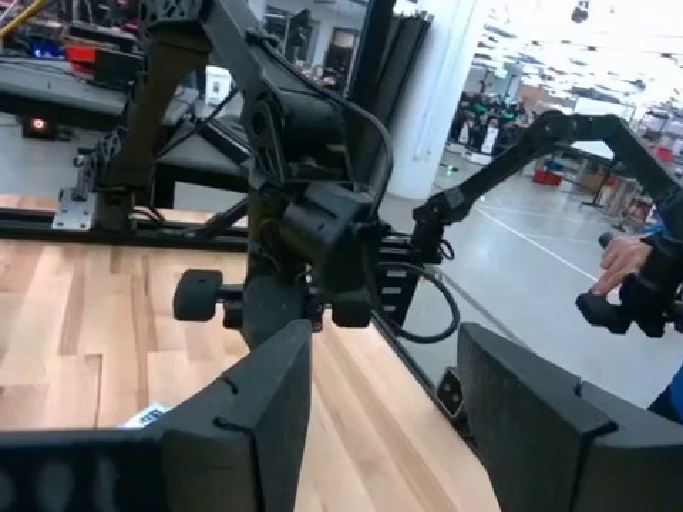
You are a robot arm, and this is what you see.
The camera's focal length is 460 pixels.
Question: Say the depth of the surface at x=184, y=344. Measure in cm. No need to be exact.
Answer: 54 cm

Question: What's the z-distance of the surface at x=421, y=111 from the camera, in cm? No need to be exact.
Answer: 354 cm

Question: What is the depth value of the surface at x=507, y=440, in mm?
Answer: 80 mm

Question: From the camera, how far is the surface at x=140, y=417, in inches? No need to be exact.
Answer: 17 in

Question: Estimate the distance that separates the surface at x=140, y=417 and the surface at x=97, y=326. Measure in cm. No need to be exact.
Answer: 15 cm

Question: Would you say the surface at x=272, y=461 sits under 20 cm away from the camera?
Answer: yes

